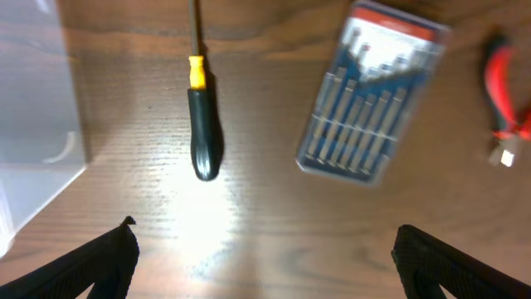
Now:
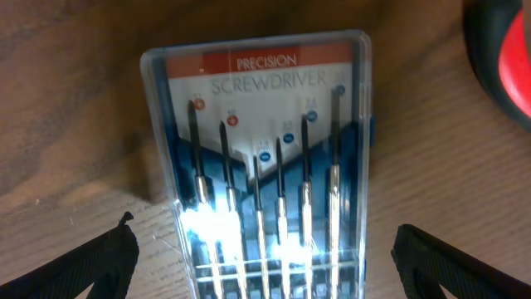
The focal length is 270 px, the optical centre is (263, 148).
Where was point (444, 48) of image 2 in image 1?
[472, 53]
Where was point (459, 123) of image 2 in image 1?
[463, 94]
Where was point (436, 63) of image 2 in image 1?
[466, 59]
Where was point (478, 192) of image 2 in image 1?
[457, 134]
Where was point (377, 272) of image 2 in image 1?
[392, 162]
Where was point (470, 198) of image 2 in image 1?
[453, 136]
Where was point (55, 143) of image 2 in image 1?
[277, 25]
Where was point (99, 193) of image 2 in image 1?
[283, 60]
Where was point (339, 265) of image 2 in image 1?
[380, 145]
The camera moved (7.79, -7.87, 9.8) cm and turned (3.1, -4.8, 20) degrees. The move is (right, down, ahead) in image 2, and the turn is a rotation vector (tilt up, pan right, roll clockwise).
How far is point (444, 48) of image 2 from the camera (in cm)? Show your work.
Same point in image 1: (472, 53)
Lens distortion: small
With the camera's turn undone = (472, 53) rotated by (-3.1, 4.8, -20) degrees = (458, -8)
Parallax in y = -8 - 48 = -56 px
Pixels from centre = -8 - 148 = -156 px
Depth = (focal length × move down - pixels from centre × move ahead) / parallax = (270 × (-7.87) - (-156) × 9.8) / (-56) = (-2124.9 - (-1528.8)) / (-56) = -596.1 / (-56) = 10.6 cm
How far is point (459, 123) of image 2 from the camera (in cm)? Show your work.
Same point in image 1: (463, 94)
Lens distortion: small
With the camera's turn undone = (463, 94) rotated by (-3.1, 4.8, -20) degrees = (466, 34)
Parallax in y = 34 - 123 = -89 px
Pixels from centre = 34 - 148 = -114 px
Depth = (focal length × move down - pixels from centre × move ahead) / parallax = (270 × (-7.87) - (-114) × 9.8) / (-89) = (-2124.9 - (-1117.2)) / (-89) = -1007.7 / (-89) = 11.3 cm
